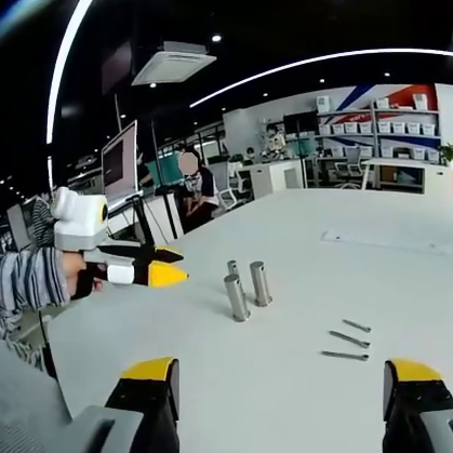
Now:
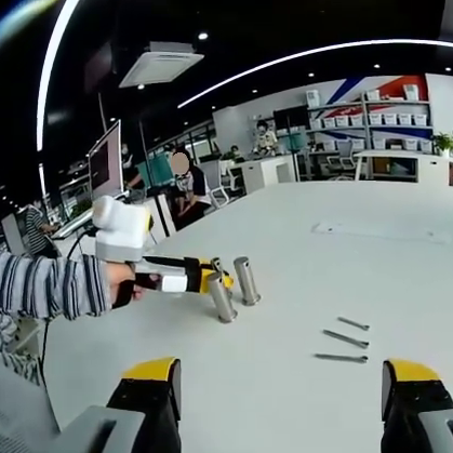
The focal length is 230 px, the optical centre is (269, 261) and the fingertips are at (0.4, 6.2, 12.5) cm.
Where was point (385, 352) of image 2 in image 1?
[386, 355]
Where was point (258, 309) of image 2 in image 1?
[270, 310]
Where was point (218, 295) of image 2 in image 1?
[235, 296]
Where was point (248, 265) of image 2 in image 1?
[263, 269]
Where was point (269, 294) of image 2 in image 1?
[280, 296]
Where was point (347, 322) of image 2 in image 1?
[351, 324]
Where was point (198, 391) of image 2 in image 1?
[204, 388]
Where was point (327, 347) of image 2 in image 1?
[331, 346]
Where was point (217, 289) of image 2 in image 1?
[234, 290]
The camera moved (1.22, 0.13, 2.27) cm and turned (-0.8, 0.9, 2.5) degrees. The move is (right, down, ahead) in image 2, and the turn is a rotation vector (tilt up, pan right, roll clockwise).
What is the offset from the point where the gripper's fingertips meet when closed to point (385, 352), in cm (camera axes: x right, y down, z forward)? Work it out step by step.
In image 1: (386, 355)
Lens distortion: too large to triangulate
Estimated depth ≈ 19.6 cm
Right of the camera ≈ 11.7 cm
Down from the camera ≈ 9.2 cm
From the fingertips = (right, down, depth) - fingertips = (11.7, 9.2, 19.6) - (0.4, 6.2, 12.5) = (11.3, 3.0, 7.1) cm
Between the fingers? no
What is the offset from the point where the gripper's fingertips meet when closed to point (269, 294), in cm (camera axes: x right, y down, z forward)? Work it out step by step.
In image 1: (280, 296)
Lens distortion: small
Without the rotation = (280, 296) rotated by (0.8, -0.9, -2.5) degrees = (278, 292)
Parallax in x = 278 - 269 = 9 px, too small to triangulate
Estimated depth ≈ 32.2 cm
Right of the camera = (x - centre x) × depth / focal length = (269 - 269) × 32.2 / 230 = 0.0 cm
Down from the camera = (y - centre y) × depth / focal length = (294 - 261) × 32.2 / 230 = 4.6 cm
From the fingertips = (right, down, depth) - fingertips = (0.0, 4.6, 32.2) - (0.4, 6.2, 12.5) = (-0.4, -1.6, 19.7) cm
Between the fingers? no
